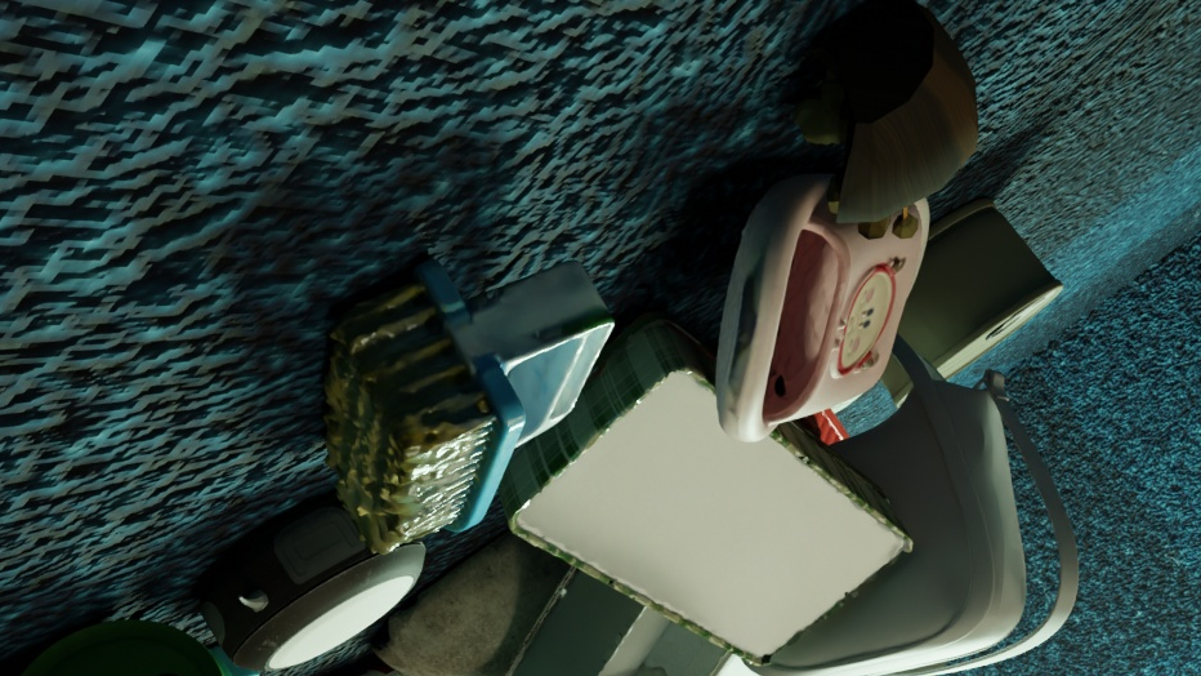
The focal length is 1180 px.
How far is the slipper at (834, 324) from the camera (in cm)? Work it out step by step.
Edge pixels: (818, 174), (748, 442)
Actual size across the line of sight ~ 11.8 cm
Apparent size = sqrt((818 - 748)**2 + (442 - 174)**2) = 277 px
Distance = focal length * actual size / apparent size = 1180 * 11.8 / 277 = 50.3 cm
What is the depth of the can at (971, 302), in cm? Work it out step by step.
Edge pixels: (881, 379), (1041, 261)
Actual size across the line of sight ~ 13.0 cm
Apparent size = sqrt((1041 - 881)**2 + (379 - 261)**2) = 199 px
Distance = focal length * actual size / apparent size = 1180 * 13.0 / 199 = 77.1 cm
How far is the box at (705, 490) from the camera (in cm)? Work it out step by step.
Edge pixels: (600, 357), (872, 577)
Actual size across the line of sight ~ 17.0 cm
Apparent size = sqrt((872 - 600)**2 + (577 - 357)**2) = 350 px
Distance = focal length * actual size / apparent size = 1180 * 17.0 / 350 = 57.3 cm
